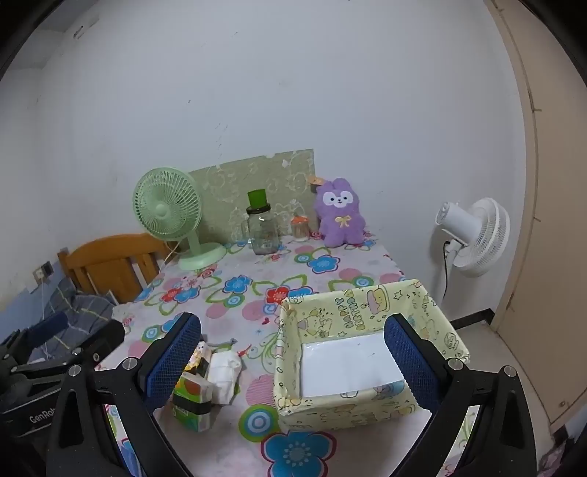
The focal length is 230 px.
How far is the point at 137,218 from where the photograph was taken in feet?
1.810

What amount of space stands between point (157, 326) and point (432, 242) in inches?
38.01

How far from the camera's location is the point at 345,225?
24.55 inches

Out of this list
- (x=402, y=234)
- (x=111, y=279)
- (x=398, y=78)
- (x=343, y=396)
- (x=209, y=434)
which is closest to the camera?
(x=343, y=396)

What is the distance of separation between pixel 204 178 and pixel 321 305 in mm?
633

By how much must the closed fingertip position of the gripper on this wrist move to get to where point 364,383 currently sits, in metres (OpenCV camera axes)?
(0.094, 0.135, 0.117)

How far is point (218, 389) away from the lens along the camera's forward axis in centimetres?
25.3

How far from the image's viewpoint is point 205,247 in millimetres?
740

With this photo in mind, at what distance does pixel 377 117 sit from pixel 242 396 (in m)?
0.812

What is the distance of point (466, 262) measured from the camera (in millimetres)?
580

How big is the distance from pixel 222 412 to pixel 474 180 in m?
1.068

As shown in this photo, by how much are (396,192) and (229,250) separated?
0.613 m

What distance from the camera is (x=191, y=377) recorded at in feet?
0.764

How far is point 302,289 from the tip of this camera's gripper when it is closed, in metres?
0.358

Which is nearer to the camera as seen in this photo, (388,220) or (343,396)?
(343,396)

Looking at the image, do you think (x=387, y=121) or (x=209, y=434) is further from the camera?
(x=387, y=121)

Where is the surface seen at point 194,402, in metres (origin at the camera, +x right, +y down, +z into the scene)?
(-0.116, 0.181, 0.209)

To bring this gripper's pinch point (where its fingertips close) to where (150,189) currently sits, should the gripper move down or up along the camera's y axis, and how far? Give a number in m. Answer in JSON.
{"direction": "up", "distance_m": 0.202}

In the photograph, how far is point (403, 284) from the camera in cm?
28.6

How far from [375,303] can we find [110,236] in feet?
3.558

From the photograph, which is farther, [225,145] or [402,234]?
[402,234]

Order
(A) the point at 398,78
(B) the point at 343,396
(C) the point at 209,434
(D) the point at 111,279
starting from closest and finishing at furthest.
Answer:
(B) the point at 343,396, (C) the point at 209,434, (A) the point at 398,78, (D) the point at 111,279

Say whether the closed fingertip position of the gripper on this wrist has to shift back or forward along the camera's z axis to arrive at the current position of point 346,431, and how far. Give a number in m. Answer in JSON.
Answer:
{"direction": "forward", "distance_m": 0.067}

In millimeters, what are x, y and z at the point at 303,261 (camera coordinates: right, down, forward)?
(31, 26, 596)

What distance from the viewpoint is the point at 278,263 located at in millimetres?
607

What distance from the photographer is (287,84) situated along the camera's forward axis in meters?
0.577

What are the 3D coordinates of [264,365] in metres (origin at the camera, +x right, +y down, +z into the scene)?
(-0.042, 0.173, 0.312)
